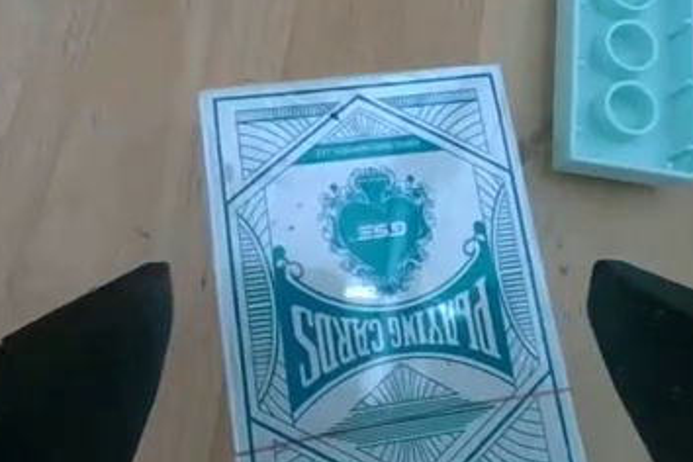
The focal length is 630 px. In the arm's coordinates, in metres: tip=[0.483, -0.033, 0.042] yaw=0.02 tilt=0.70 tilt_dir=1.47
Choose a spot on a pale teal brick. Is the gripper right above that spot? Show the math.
Pale teal brick: at (629, 47)
Spot straight below the gripper: (365, 296)
Error right in the image ≈ 0.067 m
Error up in the image ≈ 0.062 m
Image right, in the arm's axes = (cos(yaw), sin(yaw)) = (cos(0.02), sin(0.02)) = (1.000, 0.020)
Image up, in the arm's axes = (-sin(yaw), cos(yaw)) = (-0.020, 1.000)
Move = error right · image right + error up · image up = 0.067 · (1.000, 0.020) + 0.062 · (-0.020, 1.000) = (0.066, 0.063) m
New position = tip + move = (0.483, -0.033) + (0.066, 0.063) = (0.549, 0.030) m
Distance to move = √(0.066² + 0.063²) = 0.091 m
Lined up (within 0.02 m)? 0.091 ≥ 0.02, so no
